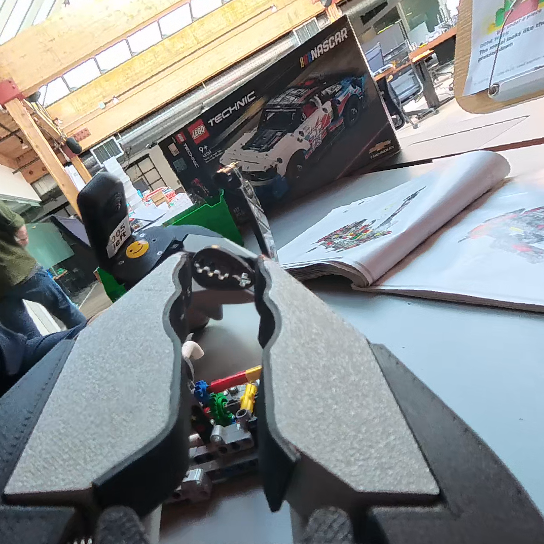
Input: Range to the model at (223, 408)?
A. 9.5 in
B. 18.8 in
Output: A
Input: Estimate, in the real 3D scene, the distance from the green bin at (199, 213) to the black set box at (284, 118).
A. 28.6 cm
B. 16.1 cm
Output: A
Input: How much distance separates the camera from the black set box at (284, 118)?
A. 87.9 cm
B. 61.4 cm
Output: A
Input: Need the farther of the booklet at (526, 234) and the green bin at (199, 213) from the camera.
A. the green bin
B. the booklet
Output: A
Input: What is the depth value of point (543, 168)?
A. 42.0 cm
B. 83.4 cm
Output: A
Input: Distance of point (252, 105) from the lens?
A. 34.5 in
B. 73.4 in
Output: A
